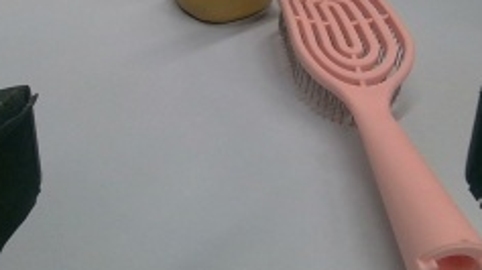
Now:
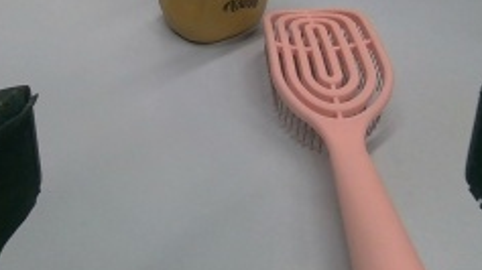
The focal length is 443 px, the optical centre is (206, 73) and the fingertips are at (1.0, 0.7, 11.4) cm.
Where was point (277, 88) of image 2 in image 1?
[299, 58]
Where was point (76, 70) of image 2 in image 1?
[84, 47]
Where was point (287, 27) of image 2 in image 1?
[303, 4]
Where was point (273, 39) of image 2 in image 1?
[291, 13]
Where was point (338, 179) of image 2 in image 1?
[367, 143]
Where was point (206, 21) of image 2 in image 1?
out of view
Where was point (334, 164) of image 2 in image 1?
[361, 129]
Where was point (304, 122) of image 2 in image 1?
[326, 92]
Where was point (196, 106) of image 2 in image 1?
[212, 80]
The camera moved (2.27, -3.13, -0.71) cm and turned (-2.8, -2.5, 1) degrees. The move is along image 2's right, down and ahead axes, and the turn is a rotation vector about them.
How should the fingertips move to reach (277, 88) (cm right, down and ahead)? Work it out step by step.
Match in image 1: (299, 58)
Lens distortion: small
Corrected for the turn = (299, 58) rotated by (2.8, 2.5, -1) degrees = (319, 34)
Shift in y = 34 - 88 = -54 px
Pixels from centre = 34 - 73 = -39 px
Depth = (focal length · move down - pixels from centre · move ahead) / shift = (443 · (-3.13) - (-39) · (-0.71)) / (-54) = (-1386.59 - 27.69) / (-54) = -1414.28 / (-54) = 26.2 cm
Right of the camera = (x - centre x) · depth / focal length = (277 - 206) · 26.2 / 443 = 4.2 cm
Down from the camera = (y - centre y) · depth / focal length = (88 - 73) · 26.2 / 443 = 0.9 cm
Offset = (right, down, depth) - fingertips = (4.2, 0.9, 26.2) - (1.0, 0.7, 11.4) = (3.2, 0.2, 14.8) cm
Is that point where the fingertips would close? no
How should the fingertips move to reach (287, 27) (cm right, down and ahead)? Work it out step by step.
Match in image 1: (303, 4)
Lens distortion: small
Corrected for the turn = (303, 4) rotated by (2.8, 2.5, -1) degrees = (323, -21)
Shift in y = -21 - 27 = -48 px
Pixels from centre = -21 - 73 = -94 px
Depth = (focal length · move down - pixels from centre · move ahead) / shift = (443 · (-3.13) - (-94) · (-0.71)) / (-48) = (-1386.59 - 66.74) / (-48) = -1453.33 / (-48) = 30.3 cm
Right of the camera = (x - centre x) · depth / focal length = (287 - 206) · 30.3 / 443 = 5.5 cm
Down from the camera = (y - centre y) · depth / focal length = (27 - 73) · 30.3 / 443 = -3.1 cm
Offset = (right, down, depth) - fingertips = (5.5, -3.1, 30.3) - (1.0, 0.7, 11.4) = (4.5, -3.8, 18.9) cm
Is that point where the fingertips would close? no
